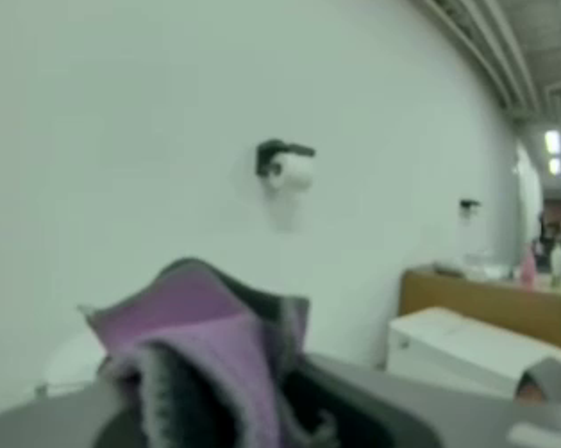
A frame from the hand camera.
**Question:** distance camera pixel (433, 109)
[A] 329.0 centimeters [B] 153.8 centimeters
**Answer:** B

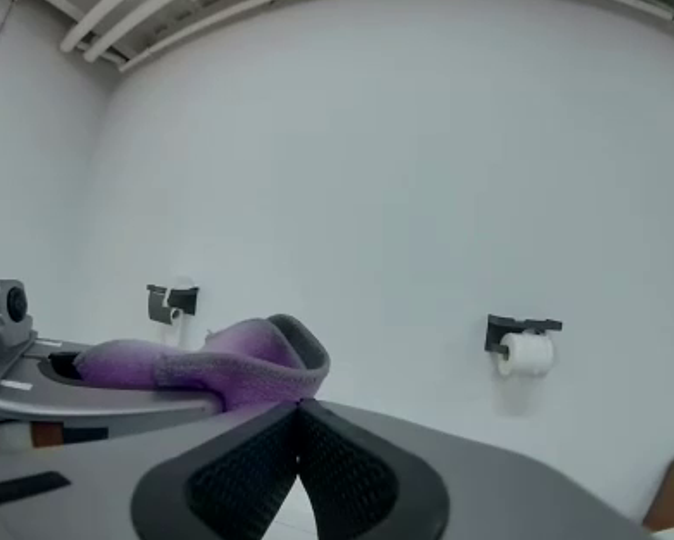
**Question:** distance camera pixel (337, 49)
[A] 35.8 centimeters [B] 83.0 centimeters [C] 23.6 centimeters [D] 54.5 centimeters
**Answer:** B

